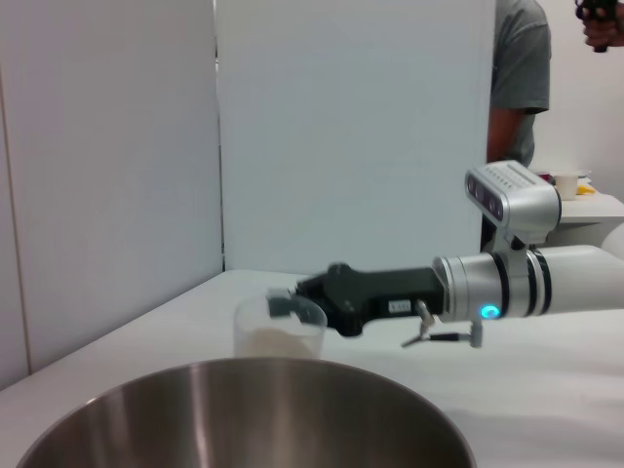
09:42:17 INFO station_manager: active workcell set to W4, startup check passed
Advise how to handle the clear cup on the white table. Grip it gently by its sides and keep it level so nothing spills or cracks.
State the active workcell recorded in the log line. The active workcell is W4.
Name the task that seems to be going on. Robot arm grasping a cup
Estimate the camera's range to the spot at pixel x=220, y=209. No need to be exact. 37 in.
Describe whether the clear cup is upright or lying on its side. The clear cup is standing upright.
